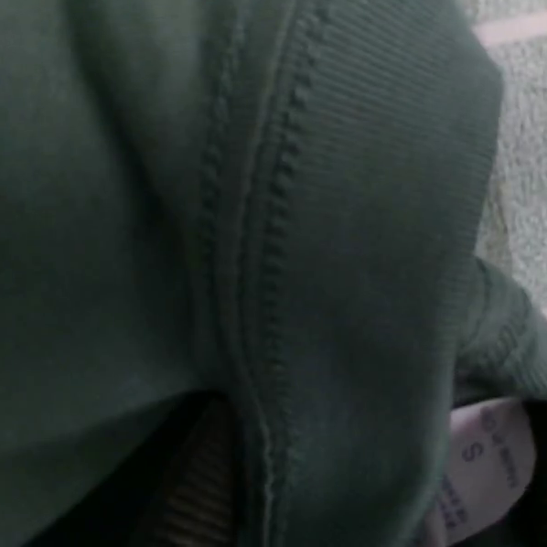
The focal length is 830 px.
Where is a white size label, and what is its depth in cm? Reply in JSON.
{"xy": [485, 455], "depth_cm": 11.6}
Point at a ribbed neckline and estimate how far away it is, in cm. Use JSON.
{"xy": [380, 118], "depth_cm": 11.2}
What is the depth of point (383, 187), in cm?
11.3
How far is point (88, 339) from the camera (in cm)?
13.1
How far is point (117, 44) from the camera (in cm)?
11.7
